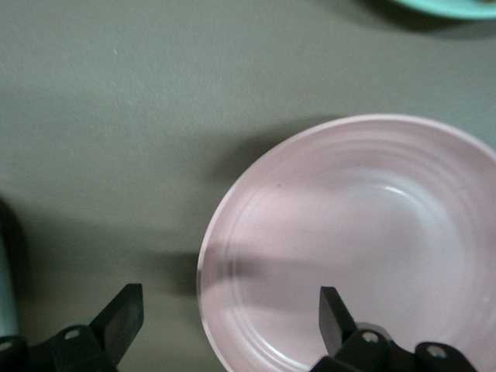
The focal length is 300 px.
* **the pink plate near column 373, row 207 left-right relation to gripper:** Right.
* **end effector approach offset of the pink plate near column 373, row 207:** 0.026 meters.
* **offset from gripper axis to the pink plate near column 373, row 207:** 0.086 meters to the right; 0.049 meters up.
